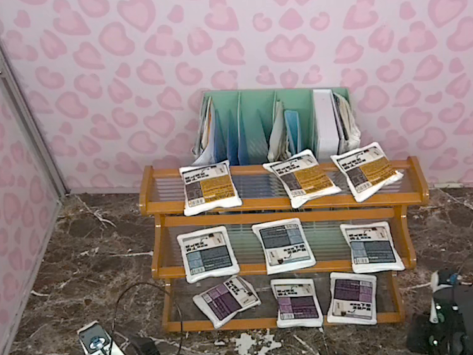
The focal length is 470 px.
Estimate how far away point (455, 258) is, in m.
1.097
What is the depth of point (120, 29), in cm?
95.3
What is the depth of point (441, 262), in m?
1.088
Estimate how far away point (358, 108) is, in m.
1.104
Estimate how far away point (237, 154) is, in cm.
99.3
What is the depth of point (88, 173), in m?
1.238
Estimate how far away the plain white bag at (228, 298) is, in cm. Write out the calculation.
Edges: (204, 312), (252, 285)
Real size ≈ 11.4 cm
Apparent size = √((252 − 204)² + (312 − 285)²) = 55 px
Depth = focal length × real size / apparent size = 470 × 11.4 / 55 = 97.4 cm
